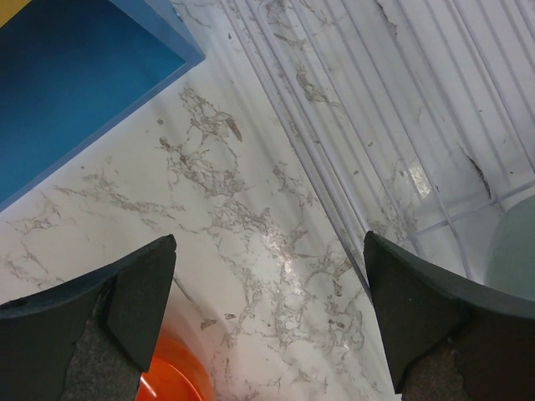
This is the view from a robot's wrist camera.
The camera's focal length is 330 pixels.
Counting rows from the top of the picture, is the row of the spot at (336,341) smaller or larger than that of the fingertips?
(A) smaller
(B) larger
(B) larger

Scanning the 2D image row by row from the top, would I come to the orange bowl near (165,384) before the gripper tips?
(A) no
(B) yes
(A) no

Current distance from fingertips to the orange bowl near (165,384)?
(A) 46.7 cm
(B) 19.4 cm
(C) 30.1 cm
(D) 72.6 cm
(B) 19.4 cm

